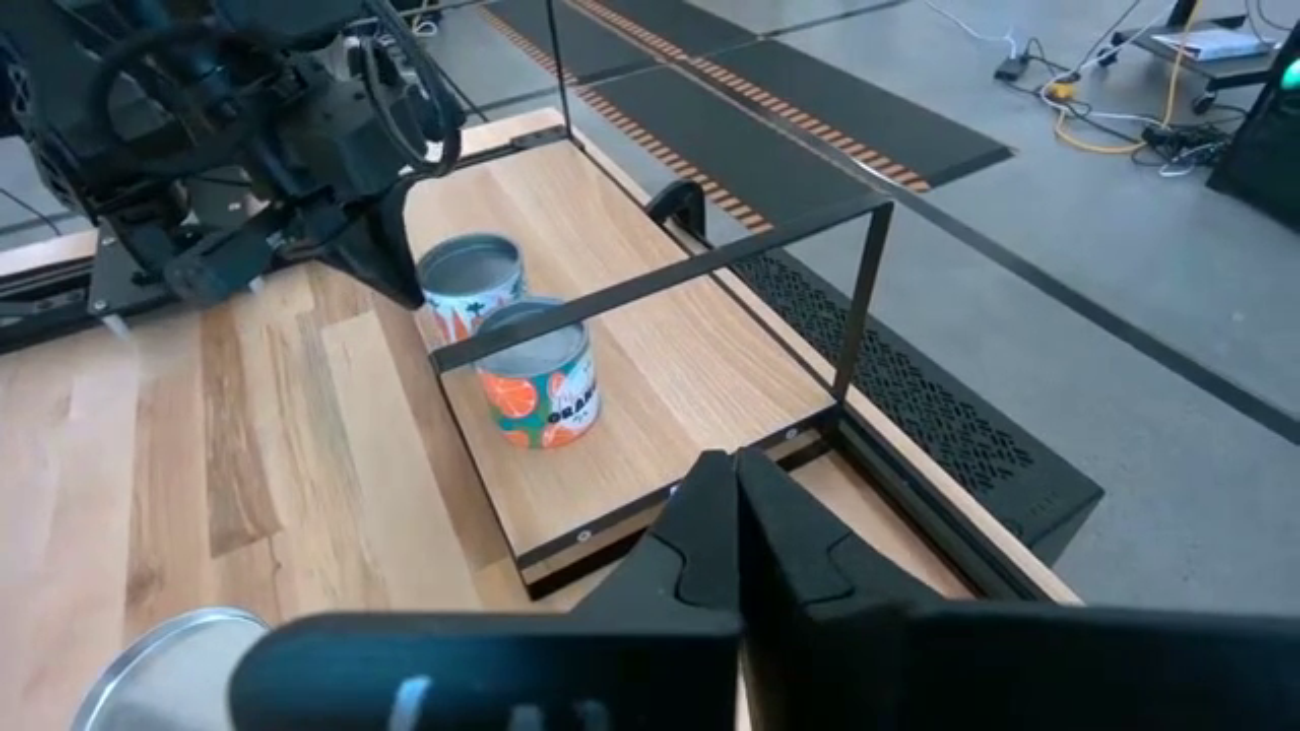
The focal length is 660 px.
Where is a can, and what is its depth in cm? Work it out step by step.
Location: (472, 267)
Opposite edges: (426, 299), (521, 267)
Apparent size = √((521 - 426)² + (299 - 267)²) = 100 px
Real size ≈ 5.8 cm
Depth = focal length · real size / apparent size = 660 · 5.8 / 100 = 38.3 cm
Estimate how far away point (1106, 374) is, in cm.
159.8
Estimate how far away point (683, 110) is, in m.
2.842
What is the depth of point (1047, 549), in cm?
70.1
